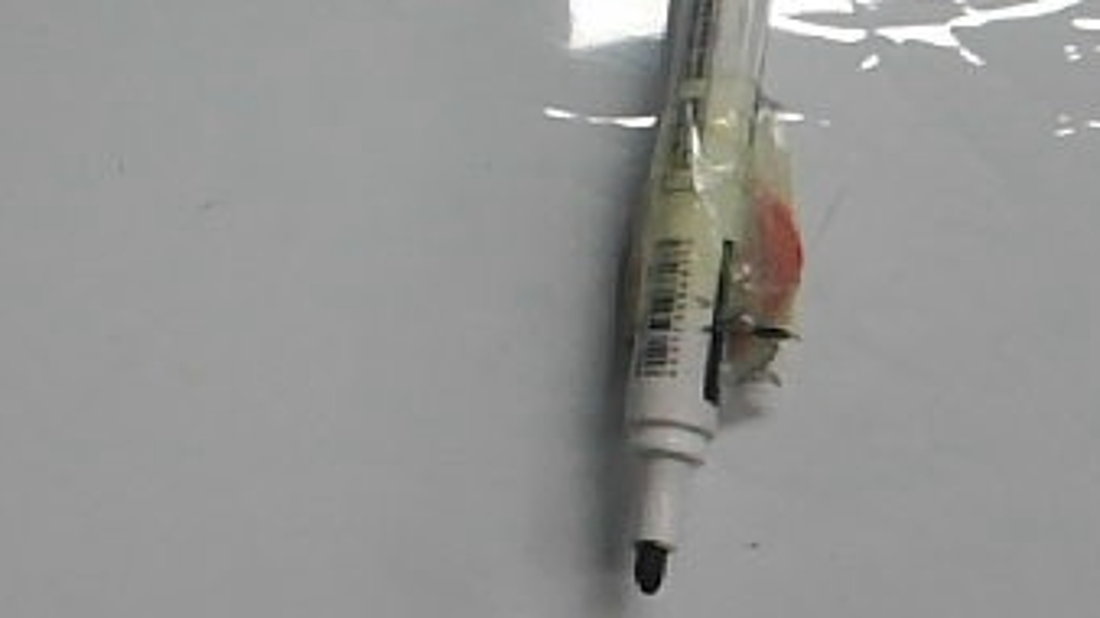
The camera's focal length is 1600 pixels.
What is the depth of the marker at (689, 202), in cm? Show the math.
Real span ≈ 1.7 cm
Edges: (643, 196), (749, 212)
Apparent span = √((749 - 643)² + (212 - 196)²) = 107 px
Depth = focal length × real span / apparent span = 1600 × 1.7 / 107 = 25.4 cm
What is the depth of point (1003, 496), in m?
0.27
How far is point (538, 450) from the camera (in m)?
0.27
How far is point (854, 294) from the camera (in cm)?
28.0
